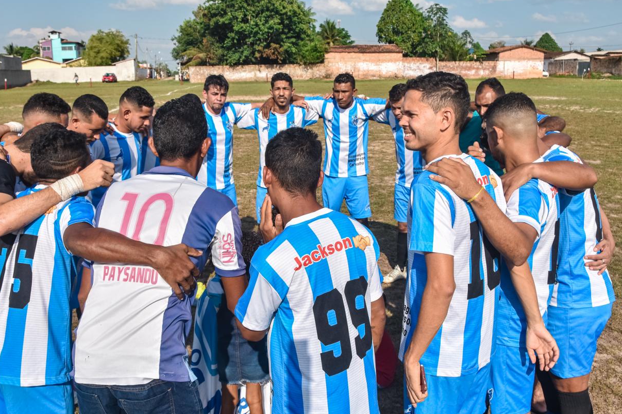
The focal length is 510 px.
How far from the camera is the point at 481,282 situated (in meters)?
2.86

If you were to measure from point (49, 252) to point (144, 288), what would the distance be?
2.21ft

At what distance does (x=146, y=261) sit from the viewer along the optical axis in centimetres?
227

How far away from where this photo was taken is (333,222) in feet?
8.40

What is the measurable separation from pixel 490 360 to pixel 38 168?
2859mm

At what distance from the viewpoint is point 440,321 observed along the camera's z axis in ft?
8.49

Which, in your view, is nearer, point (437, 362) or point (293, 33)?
point (437, 362)

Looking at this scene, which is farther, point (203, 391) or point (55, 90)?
point (55, 90)

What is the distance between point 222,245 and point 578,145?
17173mm

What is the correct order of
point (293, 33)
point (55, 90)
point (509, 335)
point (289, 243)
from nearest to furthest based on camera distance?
point (289, 243) < point (509, 335) < point (55, 90) < point (293, 33)

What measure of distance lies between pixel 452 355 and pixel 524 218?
0.92 m

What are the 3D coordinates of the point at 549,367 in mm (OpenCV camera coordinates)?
(1496, 1011, 3264)

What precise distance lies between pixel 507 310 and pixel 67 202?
2.74 meters

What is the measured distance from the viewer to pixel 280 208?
267 cm

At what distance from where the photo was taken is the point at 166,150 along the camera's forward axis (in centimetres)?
274

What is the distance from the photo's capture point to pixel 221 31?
210ft

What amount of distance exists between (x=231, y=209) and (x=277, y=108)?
17.5 feet

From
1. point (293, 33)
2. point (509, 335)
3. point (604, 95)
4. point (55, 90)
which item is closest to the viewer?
point (509, 335)

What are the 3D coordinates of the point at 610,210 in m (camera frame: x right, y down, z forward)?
(5.80, 0.08, 10.23)

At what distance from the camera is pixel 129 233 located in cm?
241

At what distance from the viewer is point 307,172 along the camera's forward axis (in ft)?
8.45

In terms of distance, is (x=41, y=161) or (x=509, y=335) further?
(x=509, y=335)

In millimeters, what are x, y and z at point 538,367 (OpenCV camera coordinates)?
(1885, 1342, 4314)
